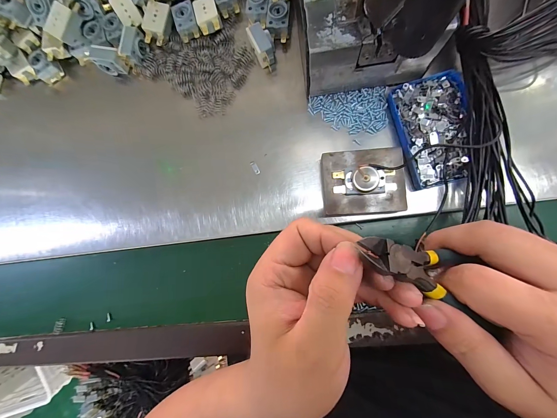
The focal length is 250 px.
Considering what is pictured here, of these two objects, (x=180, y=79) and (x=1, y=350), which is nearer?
(x=180, y=79)

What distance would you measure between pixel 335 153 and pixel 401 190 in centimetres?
7.4

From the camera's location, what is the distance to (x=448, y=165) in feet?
0.831

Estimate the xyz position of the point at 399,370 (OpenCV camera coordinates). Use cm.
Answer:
(11.9, 15.9, 24.6)

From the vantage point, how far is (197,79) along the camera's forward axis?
12.09 inches

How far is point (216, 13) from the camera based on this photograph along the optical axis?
0.299 m

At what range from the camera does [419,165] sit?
25.9 cm

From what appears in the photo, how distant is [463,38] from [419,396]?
345 mm

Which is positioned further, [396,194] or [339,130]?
[339,130]

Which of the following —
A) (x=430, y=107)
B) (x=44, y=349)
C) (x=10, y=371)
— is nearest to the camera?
(x=430, y=107)

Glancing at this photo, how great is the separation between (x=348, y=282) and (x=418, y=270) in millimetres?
38

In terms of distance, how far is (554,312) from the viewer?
106mm

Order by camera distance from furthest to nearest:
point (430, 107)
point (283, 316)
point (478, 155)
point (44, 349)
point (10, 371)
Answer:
point (10, 371), point (44, 349), point (430, 107), point (478, 155), point (283, 316)

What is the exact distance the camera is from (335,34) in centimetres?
21.3

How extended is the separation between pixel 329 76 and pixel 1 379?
1617 mm

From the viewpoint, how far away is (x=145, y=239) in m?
0.306

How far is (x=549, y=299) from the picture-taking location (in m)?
0.110

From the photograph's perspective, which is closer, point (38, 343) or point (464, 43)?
point (464, 43)

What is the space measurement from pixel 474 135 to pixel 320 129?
0.488 ft

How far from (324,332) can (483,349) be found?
0.258ft

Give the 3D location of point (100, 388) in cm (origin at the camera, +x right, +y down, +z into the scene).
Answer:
(-51.5, 52.1, 72.5)

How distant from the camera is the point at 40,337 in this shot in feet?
1.121

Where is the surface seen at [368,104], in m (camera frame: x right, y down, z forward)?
(0.100, -0.117, 0.279)
